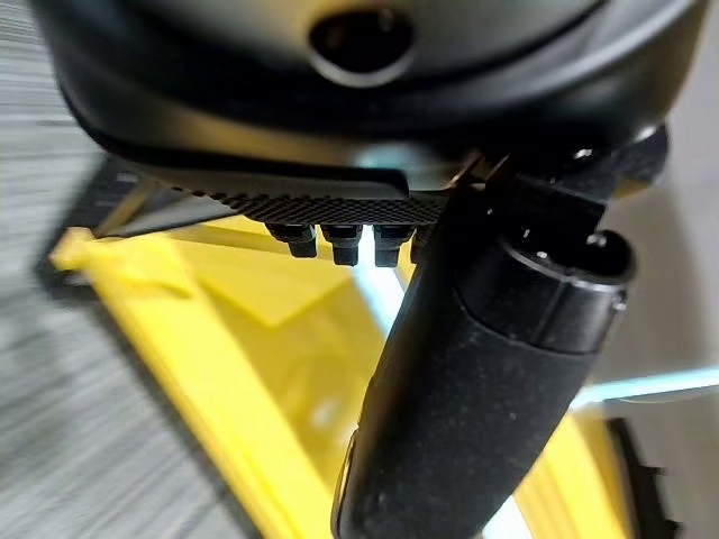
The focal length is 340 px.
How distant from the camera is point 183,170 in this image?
64 millimetres

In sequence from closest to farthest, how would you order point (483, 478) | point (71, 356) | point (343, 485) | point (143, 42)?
point (143, 42)
point (483, 478)
point (343, 485)
point (71, 356)

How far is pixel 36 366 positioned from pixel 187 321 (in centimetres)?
21.9

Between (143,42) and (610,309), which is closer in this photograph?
(143,42)

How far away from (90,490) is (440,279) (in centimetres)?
65.7

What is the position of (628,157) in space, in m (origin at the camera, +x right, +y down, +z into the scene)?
(0.045, -0.022, 0.061)

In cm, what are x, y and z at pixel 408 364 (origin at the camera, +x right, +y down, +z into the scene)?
(0.8, 2.1, 8.7)

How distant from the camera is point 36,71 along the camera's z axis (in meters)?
0.565

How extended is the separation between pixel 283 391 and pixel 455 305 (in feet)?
1.785

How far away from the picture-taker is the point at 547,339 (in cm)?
7.2

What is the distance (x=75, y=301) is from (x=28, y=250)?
0.094 m

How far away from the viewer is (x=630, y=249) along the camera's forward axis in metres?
0.071

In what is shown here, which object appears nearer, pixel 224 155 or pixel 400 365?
pixel 224 155

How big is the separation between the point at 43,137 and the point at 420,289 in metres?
0.762

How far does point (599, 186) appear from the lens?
0.209 feet

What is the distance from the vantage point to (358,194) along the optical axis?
0.240 ft

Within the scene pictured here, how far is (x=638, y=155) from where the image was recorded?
60mm

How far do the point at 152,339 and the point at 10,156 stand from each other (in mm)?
379

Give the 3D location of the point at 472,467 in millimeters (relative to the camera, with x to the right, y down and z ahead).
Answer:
(25, 48, 89)

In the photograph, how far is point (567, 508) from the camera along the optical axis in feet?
0.945

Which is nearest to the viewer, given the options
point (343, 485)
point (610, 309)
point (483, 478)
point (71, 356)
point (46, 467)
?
point (610, 309)

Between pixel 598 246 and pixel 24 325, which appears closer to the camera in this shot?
pixel 598 246

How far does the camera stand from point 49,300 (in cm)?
50.4
